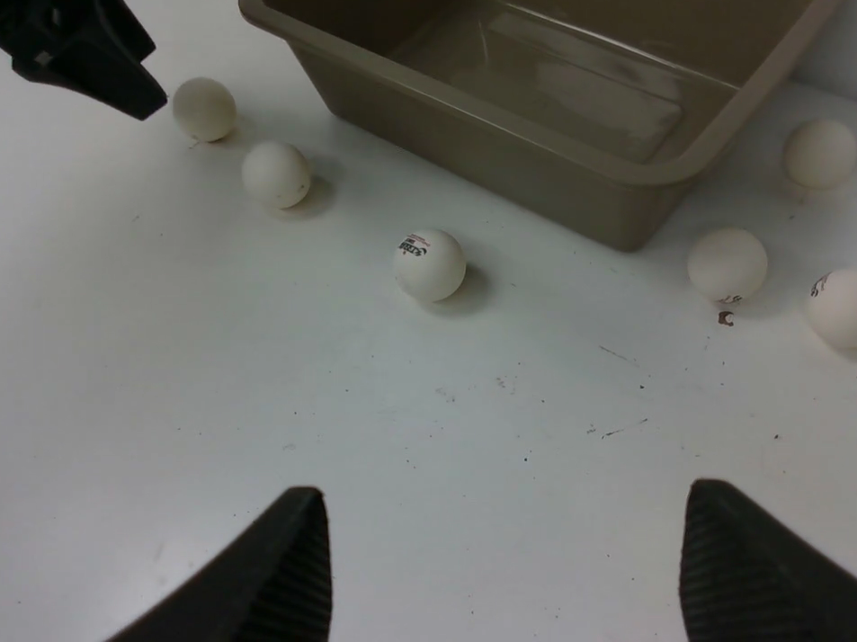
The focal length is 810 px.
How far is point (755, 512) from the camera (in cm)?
10.3
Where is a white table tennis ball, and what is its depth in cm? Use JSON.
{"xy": [430, 267], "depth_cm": 43.2}
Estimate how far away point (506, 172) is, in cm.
46.4
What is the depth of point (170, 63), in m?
0.602
